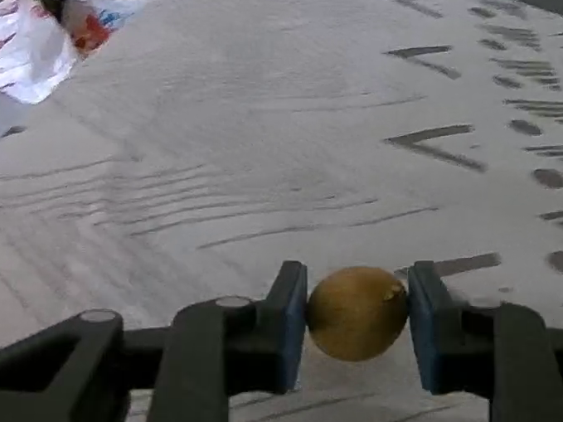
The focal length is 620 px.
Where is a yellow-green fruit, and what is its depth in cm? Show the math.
Location: (356, 308)
Endpoints: (356, 267), (356, 361)
Size in pixels = 361 − 267 = 94 px
True size ≈ 2.1 cm
Distance = focal length × true size / size in pixels = 620 × 2.1 / 94 = 13.9 cm
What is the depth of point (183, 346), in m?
0.09
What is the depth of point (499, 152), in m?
0.29
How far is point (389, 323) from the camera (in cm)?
13.2
